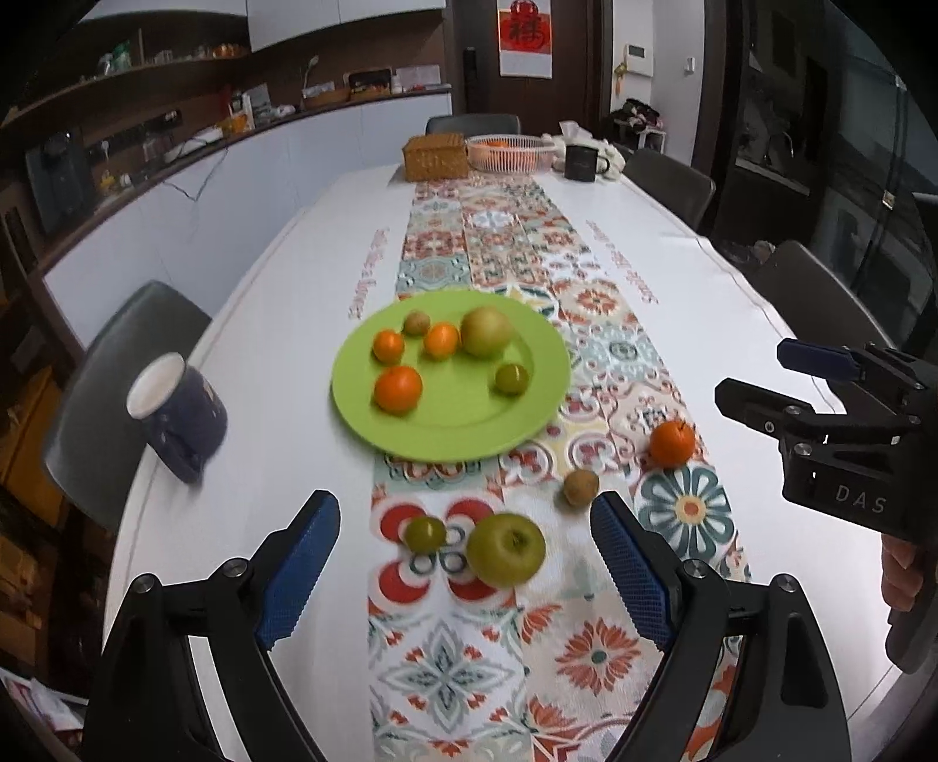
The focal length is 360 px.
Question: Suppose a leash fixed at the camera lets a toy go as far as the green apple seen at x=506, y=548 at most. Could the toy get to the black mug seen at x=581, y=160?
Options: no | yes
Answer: no

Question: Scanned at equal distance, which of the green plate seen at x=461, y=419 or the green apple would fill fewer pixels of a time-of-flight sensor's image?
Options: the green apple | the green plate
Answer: the green apple

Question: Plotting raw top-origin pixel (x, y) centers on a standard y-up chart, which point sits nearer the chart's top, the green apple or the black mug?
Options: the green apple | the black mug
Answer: the green apple

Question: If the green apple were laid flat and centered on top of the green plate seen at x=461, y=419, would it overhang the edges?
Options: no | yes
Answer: no

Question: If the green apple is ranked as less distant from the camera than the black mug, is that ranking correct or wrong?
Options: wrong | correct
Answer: correct

